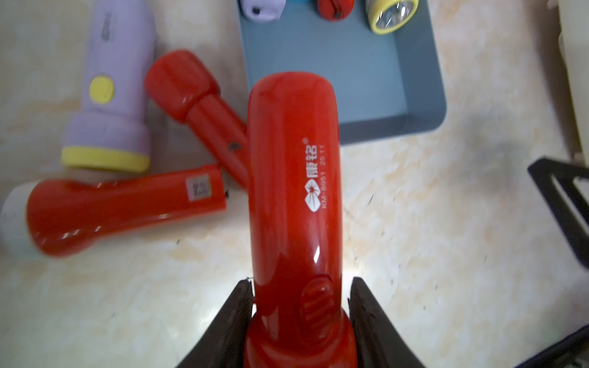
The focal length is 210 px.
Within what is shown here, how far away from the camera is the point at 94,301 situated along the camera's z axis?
154mm

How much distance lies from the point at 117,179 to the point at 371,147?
0.23 m

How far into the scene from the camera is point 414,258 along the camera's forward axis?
22.3 cm

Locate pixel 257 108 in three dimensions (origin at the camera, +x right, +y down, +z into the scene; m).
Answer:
(-0.013, -0.022, 0.071)

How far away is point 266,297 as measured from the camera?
0.06m

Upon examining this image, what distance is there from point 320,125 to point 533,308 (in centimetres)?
39.3

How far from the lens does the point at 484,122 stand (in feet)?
0.84

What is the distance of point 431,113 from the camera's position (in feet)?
0.67

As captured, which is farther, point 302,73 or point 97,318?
point 97,318

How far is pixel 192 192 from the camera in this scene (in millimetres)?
146

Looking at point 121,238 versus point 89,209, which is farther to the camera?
point 121,238

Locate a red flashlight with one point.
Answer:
[292, 178]

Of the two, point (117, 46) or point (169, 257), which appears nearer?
point (117, 46)

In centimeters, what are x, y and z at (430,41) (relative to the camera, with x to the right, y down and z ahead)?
(13.1, -12.4, 20.0)

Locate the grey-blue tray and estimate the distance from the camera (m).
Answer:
[424,105], 0.214 m

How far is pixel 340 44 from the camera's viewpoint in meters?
0.21

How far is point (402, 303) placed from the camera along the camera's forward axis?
217 mm

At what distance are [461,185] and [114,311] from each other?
0.36 m

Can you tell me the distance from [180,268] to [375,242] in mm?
183
